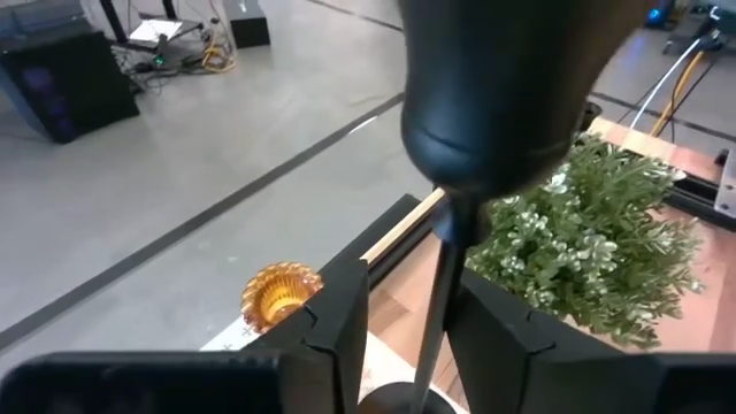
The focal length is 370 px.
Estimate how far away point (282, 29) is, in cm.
310.3
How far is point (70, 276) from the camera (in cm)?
140.9
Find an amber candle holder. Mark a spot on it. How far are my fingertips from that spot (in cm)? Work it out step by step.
Where the fingertips would meet: at (405, 276), depth ~ 11.0 cm
Amber candle holder: at (288, 282), depth ~ 17.6 cm
Forward = object depth - fingertip depth = 17.6 - 11.0 = 6.6 cm
Right of the fingertips ~ -4.9 cm
Down from the fingertips ~ 1.5 cm
Total distance = sqrt(forward**2 + right**2 + down**2) = sqrt(6.6**2 + (-4.9)**2 + 1.5**2) = 8.4 cm
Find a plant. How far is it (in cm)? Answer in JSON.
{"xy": [579, 252], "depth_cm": 25.1}
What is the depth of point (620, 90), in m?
2.543
